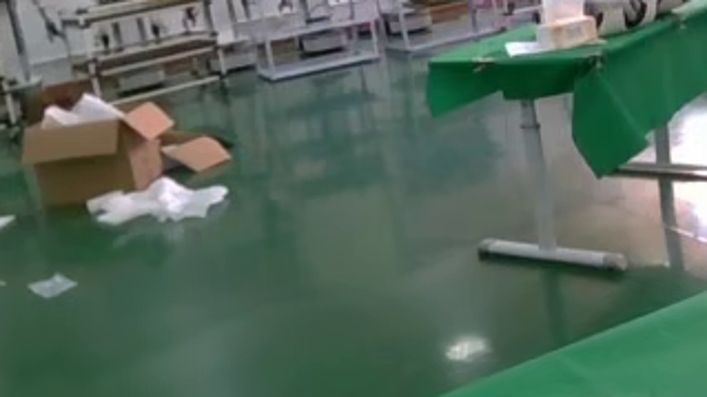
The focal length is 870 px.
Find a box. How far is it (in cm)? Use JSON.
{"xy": [83, 160], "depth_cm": 432.4}
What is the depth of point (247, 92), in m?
6.67
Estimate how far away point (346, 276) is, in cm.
307.4
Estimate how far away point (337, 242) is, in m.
3.40
